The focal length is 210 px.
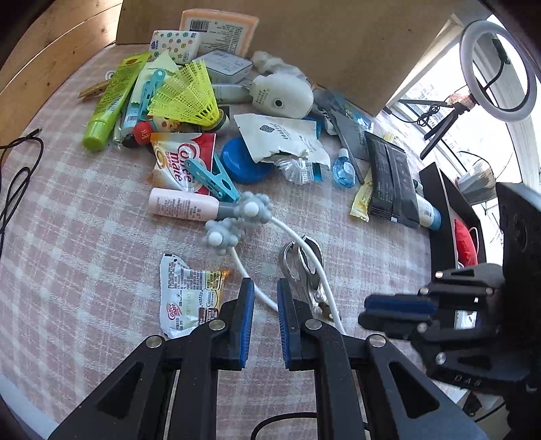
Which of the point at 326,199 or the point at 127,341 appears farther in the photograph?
the point at 326,199

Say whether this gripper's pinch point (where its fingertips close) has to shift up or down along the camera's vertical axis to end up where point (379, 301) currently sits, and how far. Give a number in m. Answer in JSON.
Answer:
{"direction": "down", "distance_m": 0.019}

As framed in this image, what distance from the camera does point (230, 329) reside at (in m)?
0.077

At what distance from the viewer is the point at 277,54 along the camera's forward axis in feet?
0.834

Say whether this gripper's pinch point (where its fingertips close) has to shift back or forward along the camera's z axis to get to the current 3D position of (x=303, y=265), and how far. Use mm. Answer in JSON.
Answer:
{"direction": "forward", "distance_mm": 39}

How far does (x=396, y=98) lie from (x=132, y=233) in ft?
1.866

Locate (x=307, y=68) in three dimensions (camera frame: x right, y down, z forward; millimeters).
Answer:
(67, -268, 271)

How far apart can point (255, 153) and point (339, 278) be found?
0.449 ft

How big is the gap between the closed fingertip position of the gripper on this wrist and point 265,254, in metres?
0.042

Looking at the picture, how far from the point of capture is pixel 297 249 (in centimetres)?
17.3

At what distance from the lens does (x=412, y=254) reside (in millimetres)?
239

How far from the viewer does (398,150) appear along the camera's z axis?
10.27 inches

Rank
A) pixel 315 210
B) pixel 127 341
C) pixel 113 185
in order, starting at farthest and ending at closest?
pixel 315 210, pixel 113 185, pixel 127 341

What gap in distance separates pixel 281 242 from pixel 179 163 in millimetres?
111

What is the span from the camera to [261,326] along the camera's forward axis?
15.1cm

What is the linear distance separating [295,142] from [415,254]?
0.229 metres

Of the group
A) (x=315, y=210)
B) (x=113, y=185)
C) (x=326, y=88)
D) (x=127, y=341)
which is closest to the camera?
(x=127, y=341)

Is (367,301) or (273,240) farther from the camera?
(273,240)

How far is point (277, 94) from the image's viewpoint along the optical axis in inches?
7.34

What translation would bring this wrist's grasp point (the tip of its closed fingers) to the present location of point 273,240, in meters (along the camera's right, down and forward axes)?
(0.005, -0.024, 0.047)

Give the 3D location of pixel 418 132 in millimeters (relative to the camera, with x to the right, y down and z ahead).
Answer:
(420, -263, 421)

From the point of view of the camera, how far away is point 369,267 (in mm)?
204

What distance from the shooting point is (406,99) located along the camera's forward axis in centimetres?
37.0

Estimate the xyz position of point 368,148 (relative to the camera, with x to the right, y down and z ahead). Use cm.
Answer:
(14.1, -11.1, 25.2)

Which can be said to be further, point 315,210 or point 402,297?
point 315,210

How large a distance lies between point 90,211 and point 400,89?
0.591 metres

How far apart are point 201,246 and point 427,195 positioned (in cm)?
37.8
